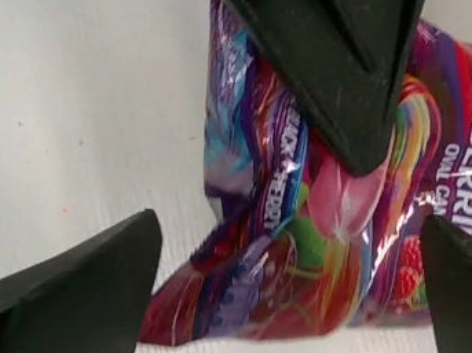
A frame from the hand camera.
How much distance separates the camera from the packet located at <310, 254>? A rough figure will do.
around 0.17 metres

